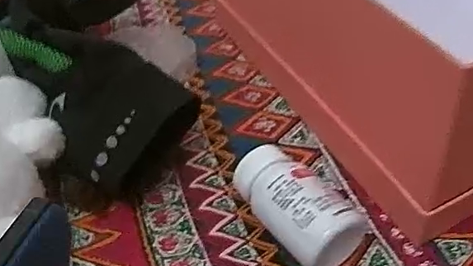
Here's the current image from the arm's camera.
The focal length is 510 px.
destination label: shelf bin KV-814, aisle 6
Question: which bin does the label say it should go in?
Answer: it should go in bin KV-814.

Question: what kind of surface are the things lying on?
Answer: they're lying on a colorful patterned rug or cloth.

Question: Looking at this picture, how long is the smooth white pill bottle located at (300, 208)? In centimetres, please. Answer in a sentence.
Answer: Measured along its longest side, the smooth white pill bottle located at (300, 208) is about 9.1cm.

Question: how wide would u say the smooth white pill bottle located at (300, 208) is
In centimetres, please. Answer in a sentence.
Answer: For the smooth white pill bottle located at (300, 208), the width is 4.5cm.

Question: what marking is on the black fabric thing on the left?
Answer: a row of light-colored dots

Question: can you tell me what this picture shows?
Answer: a white bottle lies on its side on a colorful patterned fabric, next to a salmon-colored box and a black fabric item with light dots.

